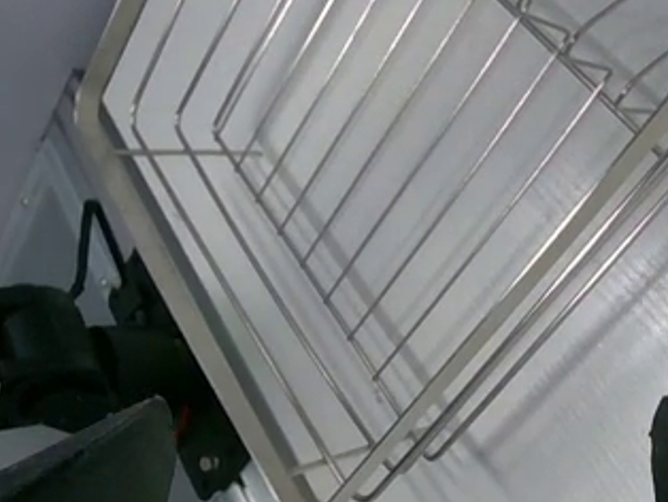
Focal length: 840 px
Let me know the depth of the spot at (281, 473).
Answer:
Approx. 396 mm.
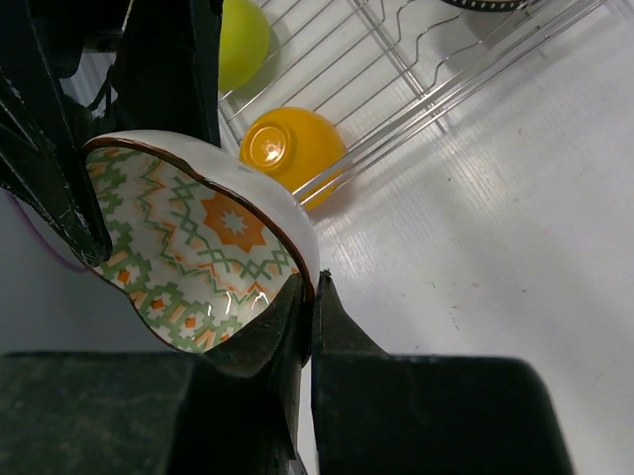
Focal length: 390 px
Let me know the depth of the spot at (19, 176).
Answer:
Approx. 120 mm.
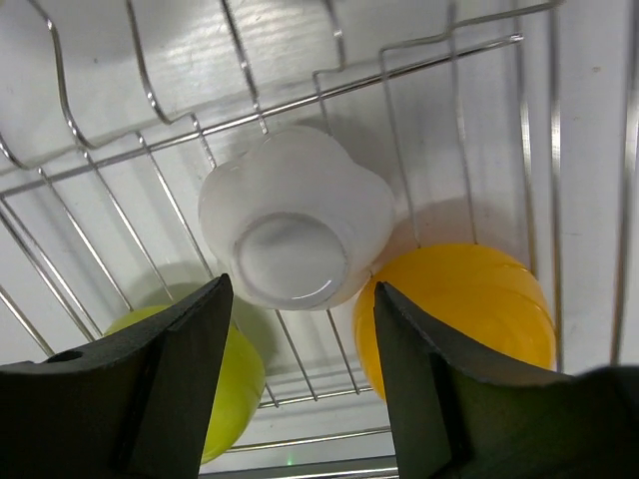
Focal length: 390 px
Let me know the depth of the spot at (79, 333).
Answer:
Approx. 292 mm.
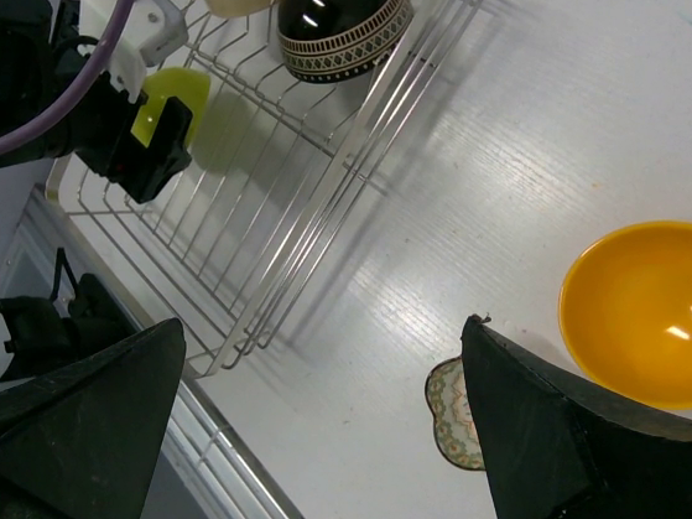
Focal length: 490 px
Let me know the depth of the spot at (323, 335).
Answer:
Approx. 471 mm.
